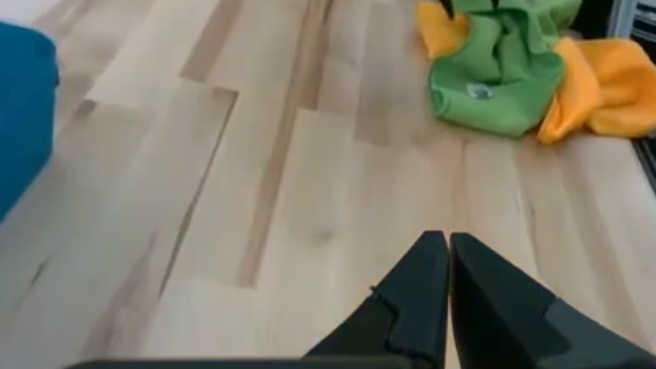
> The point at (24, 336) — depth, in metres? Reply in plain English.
The z-distance from the camera to the point at (24, 336) is 0.242 m.
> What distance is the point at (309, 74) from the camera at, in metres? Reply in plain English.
The depth of the point at (309, 74) is 0.409 m.
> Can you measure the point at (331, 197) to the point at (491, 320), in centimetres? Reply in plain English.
The point at (491, 320) lies at a distance from the point at (331, 197) of about 26.1 cm.
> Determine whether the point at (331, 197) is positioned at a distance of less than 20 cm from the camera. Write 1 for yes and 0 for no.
0
